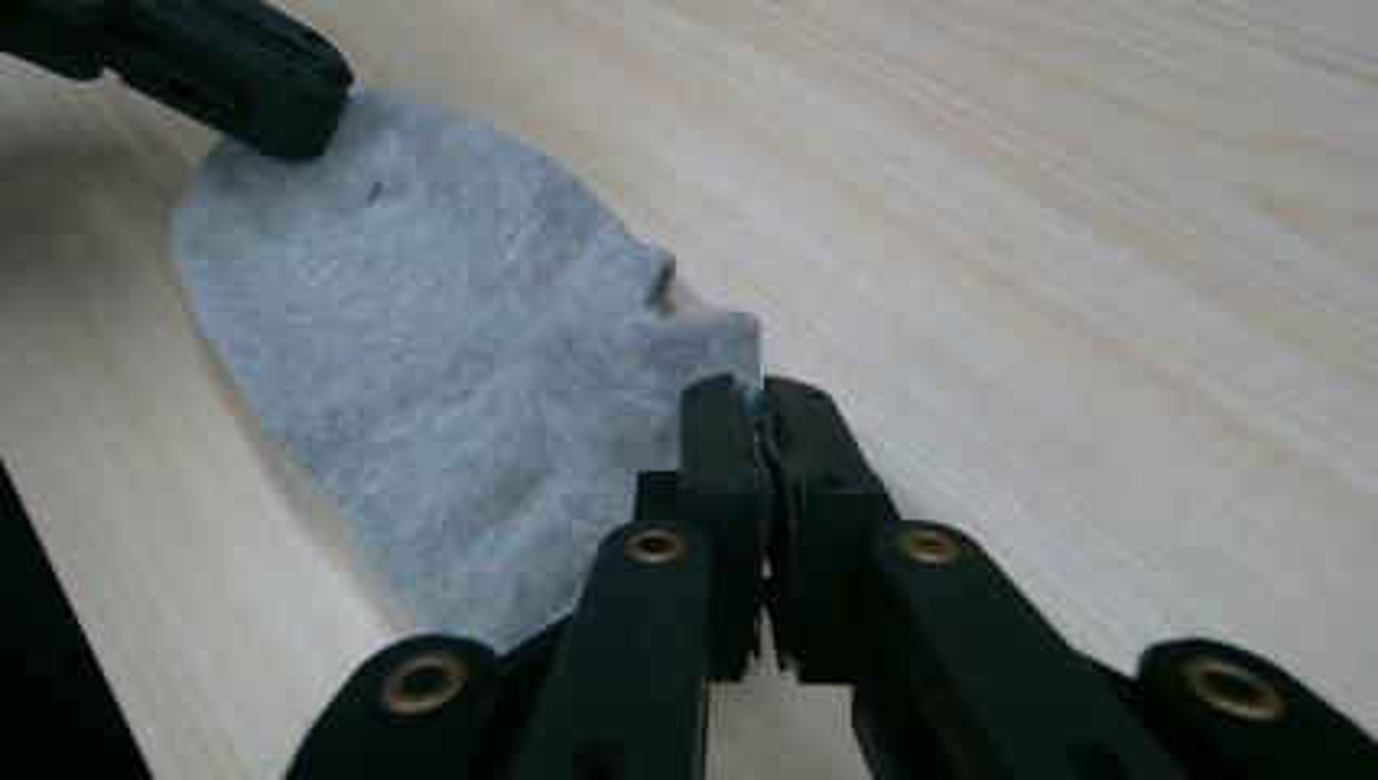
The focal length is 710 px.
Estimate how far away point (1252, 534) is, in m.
0.126
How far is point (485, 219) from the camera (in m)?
0.163
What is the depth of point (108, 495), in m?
0.152
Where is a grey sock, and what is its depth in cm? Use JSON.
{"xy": [427, 290], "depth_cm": 16.1}
